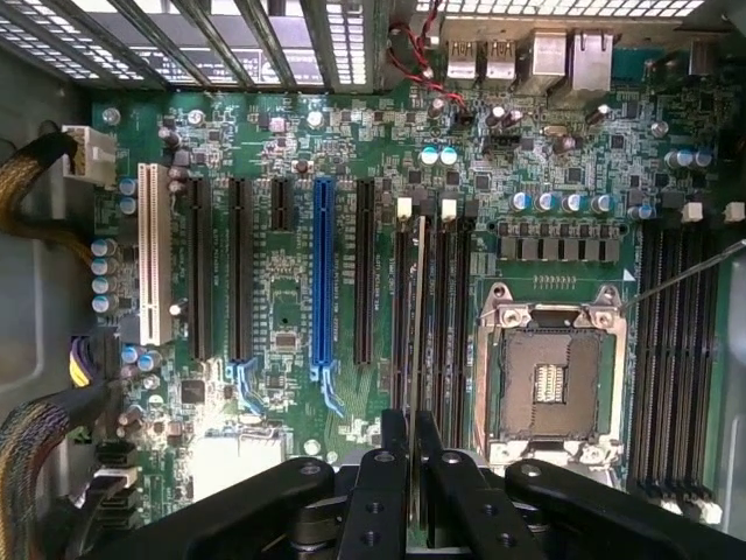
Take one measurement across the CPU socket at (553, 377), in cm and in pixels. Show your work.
Real size ≈ 7.6 cm
Edge pixels: (475, 376), (623, 379)
Apparent size = sqrt((623 - 475)^2 + (379 - 376)^2) = 148 px
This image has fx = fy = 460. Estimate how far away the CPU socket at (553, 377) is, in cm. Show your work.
Distance = focal length * real size / apparent size = 460 * 7.6 / 148 = 23.6 cm
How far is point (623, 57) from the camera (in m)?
0.212
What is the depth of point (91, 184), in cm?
22.4
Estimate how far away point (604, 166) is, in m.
0.226
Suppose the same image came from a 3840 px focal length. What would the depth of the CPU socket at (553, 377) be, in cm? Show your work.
Distance = focal length * real size / apparent size = 3840 * 7.6 / 148 = 197.2 cm
